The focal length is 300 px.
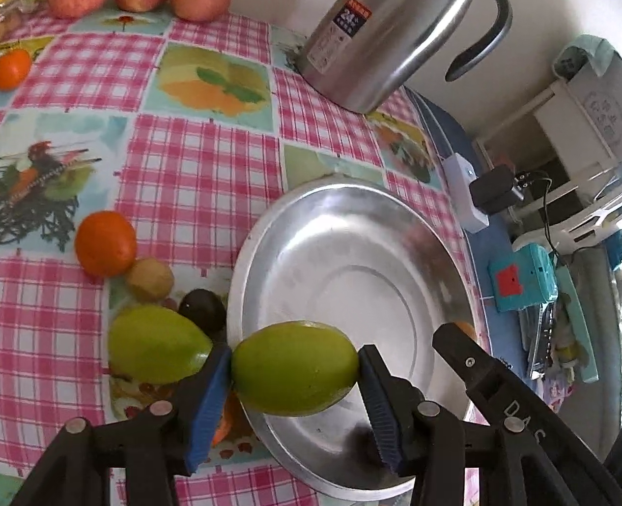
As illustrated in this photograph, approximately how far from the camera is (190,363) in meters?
0.122

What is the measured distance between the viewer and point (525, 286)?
31.5 centimetres

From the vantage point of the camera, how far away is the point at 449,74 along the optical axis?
0.785 feet

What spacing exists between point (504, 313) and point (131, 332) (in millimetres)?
440

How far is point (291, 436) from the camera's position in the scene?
149 millimetres

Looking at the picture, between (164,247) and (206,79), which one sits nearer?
(164,247)

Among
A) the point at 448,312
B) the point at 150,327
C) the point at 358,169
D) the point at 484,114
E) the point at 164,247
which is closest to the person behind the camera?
the point at 150,327

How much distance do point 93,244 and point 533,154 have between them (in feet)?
3.069

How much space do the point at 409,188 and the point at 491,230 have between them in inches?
8.26

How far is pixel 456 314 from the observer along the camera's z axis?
0.258 m

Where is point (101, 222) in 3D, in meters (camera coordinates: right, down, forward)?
(-0.102, -0.017, 0.122)

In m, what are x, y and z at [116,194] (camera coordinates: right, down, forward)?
(-0.121, -0.039, 0.159)

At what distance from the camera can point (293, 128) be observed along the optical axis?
0.260 meters

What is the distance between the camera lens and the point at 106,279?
140 millimetres

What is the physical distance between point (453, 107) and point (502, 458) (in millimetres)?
646

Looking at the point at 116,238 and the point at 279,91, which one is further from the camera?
the point at 279,91

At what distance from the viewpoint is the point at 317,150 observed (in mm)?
265

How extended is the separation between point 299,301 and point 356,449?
0.113m

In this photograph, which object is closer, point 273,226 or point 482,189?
point 273,226

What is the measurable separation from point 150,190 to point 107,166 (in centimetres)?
3.7

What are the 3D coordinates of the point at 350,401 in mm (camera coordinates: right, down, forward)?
(28, 103, 191)

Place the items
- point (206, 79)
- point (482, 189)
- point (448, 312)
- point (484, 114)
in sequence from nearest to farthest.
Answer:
point (206, 79), point (448, 312), point (482, 189), point (484, 114)

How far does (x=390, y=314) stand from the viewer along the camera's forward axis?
0.789 ft
